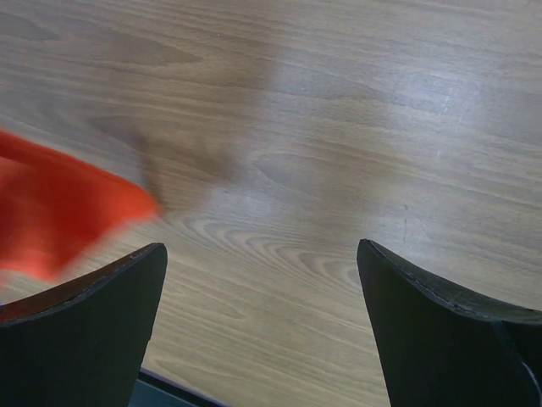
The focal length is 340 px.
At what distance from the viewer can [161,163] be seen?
0.29m

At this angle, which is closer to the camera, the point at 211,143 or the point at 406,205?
the point at 406,205

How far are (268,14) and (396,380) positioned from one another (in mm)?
234

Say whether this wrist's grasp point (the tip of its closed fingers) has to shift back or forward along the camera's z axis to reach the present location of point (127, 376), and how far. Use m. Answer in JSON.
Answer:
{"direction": "back", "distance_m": 0.039}

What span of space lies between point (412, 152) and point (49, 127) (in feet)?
1.05

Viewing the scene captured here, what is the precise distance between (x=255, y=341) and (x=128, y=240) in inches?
6.11

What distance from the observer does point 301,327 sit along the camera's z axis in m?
0.29

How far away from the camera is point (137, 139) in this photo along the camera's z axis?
11.41 inches

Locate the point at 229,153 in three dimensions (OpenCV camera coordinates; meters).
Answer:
(-0.035, -0.042, 0.270)

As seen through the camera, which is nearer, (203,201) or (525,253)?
(525,253)

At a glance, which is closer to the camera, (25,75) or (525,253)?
(525,253)

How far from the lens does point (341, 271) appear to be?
271 mm

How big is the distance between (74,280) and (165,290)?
0.24 meters

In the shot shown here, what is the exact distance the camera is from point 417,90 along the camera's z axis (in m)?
0.22

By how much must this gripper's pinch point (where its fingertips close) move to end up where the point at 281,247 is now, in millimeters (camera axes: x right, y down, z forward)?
(13, 15, 130)

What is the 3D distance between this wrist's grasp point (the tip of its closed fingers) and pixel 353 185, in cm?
12.5

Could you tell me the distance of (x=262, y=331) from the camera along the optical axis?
0.31m

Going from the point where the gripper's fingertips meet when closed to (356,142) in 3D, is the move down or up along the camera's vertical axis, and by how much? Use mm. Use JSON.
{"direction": "up", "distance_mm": 65}

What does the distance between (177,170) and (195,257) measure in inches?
3.15

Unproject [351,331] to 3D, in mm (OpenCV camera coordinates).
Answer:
(66, 107, 283)

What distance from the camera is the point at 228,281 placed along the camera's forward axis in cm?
30.3

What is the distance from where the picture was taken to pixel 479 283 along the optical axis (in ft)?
0.80

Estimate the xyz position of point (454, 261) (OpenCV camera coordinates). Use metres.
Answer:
(0.134, 0.041, 0.244)

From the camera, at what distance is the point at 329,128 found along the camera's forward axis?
244mm

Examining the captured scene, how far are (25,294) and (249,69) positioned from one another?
36.6cm
